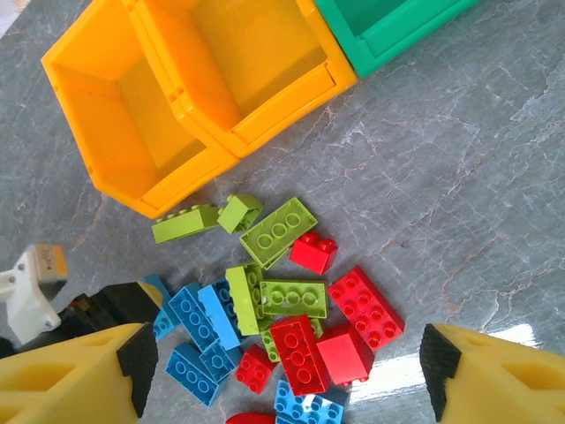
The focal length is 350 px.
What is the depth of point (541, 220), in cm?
24.8
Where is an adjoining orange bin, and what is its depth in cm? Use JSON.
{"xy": [147, 158], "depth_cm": 37.7}
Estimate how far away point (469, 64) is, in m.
0.258
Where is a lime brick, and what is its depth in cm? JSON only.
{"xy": [271, 238], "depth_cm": 29.6}
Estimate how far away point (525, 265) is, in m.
0.254
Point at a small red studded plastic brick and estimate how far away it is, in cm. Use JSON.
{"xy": [356, 295], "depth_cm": 28.7}
